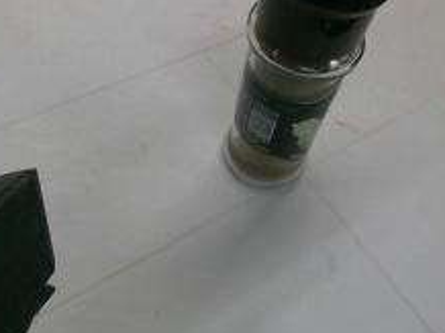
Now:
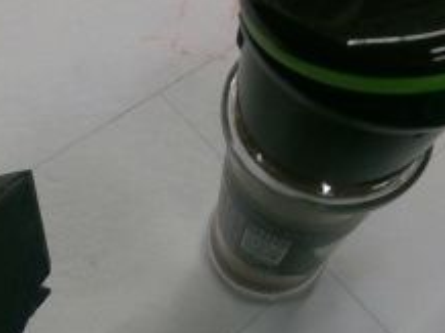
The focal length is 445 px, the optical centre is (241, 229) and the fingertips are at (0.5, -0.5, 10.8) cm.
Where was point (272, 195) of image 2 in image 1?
[270, 71]
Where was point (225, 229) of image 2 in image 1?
[239, 120]
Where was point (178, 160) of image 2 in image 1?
[210, 95]
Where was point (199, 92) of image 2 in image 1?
[230, 54]
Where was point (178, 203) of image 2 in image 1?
[207, 121]
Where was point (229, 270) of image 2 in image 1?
[237, 159]
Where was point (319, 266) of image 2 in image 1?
[301, 160]
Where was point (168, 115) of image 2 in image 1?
[206, 66]
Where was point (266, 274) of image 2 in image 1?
[262, 154]
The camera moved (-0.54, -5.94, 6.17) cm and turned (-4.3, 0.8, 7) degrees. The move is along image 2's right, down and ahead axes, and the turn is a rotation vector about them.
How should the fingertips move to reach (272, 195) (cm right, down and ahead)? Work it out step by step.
Same point in image 1: (270, 71)
Lens distortion: small
Without the rotation = (270, 71) rotated by (4.3, -0.8, -7) degrees = (242, 30)
Shift in y = 30 − 195 = -165 px
Pixels from centre = 30 − 229 = -199 px
Depth = (focal length × move down − pixels from centre × move ahead) ÷ shift = (445 × (-5.94) − (-199) × 6.17) ÷ (-165) = (-2643.3 − (-1227.83)) ÷ (-165) = -1415.47 ÷ (-165) = 8.6 cm
Right of the camera = (x − centre x) × depth ÷ focal length = (272 − 241) × 8.6 ÷ 445 = 0.6 cm
Down from the camera = (y − centre y) × depth ÷ focal length = (195 − 229) × 8.6 ÷ 445 = -0.7 cm
Offset = (right, down, depth) − fingertips = (0.6, -0.7, 8.6) − (0.5, -0.5, 10.8) = (0.1, -0.2, -2.2) cm
Would the fingertips close on that exact spot? yes
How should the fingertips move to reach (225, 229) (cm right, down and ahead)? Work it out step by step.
Same point in image 1: (239, 120)
Lens distortion: small
Without the rotation = (239, 120) rotated by (4.3, -0.8, -7) degrees = (217, 85)
Shift in y = 85 − 229 = -144 px
Pixels from centre = 85 − 229 = -144 px
Depth = (focal length × move down − pixels from centre × move ahead) ÷ shift = (445 × (-5.94) − (-144) × 6.17) ÷ (-144) = (-2643.3 − (-888.48)) ÷ (-144) = -1754.82 ÷ (-144) = 12.2 cm
Right of the camera = (x − centre x) × depth ÷ focal length = (225 − 241) × 12.2 ÷ 445 = -0.4 cm
Down from the camera = (y − centre y) × depth ÷ focal length = (229 − 229) × 12.2 ÷ 445 = 0.0 cm
Offset = (right, down, depth) − fingertips = (-0.4, 0.0, 12.2) − (0.5, -0.5, 10.8) = (-0.9, 0.5, 1.4) cm
Would the fingertips close on that exact spot? maybe
